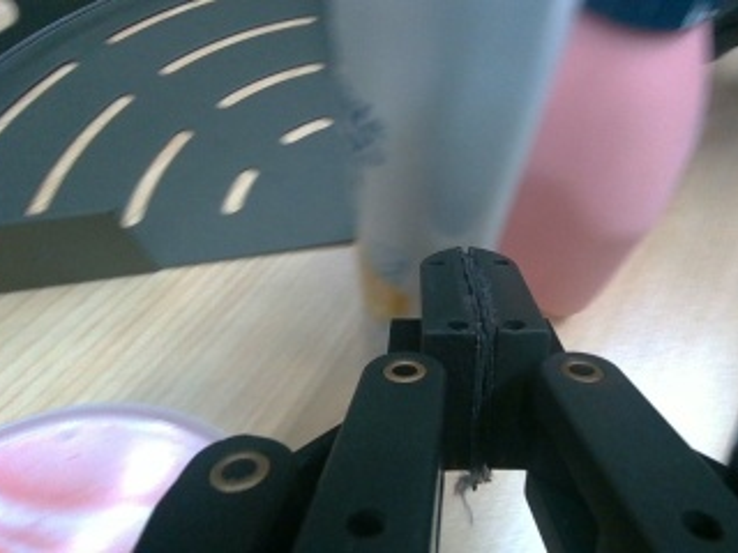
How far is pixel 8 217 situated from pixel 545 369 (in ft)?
0.772

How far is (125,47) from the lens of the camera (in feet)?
0.910

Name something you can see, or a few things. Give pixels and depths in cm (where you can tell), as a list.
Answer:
- grey bottle (448, 127)
- pink bottle (607, 148): 11.4 cm

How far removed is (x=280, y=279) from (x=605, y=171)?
131 mm

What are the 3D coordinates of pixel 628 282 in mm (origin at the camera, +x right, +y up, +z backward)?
(109, -2, -200)

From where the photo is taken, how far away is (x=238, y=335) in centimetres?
19.4

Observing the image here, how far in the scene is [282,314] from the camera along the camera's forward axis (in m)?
0.198

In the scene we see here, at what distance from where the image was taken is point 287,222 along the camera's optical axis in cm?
21.8

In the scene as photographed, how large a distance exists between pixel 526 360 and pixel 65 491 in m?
0.093

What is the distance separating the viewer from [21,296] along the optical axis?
0.676 ft

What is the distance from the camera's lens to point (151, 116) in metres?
0.252

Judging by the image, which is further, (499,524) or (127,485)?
(499,524)

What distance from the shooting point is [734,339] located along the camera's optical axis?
0.609ft

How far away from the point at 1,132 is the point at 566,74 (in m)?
0.257

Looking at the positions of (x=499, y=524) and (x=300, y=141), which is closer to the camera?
(x=499, y=524)

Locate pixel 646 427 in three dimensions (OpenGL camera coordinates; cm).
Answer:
(3.4, -1.9, -5.8)

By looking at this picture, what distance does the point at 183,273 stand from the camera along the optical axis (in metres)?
0.209

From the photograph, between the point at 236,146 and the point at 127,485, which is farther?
the point at 236,146
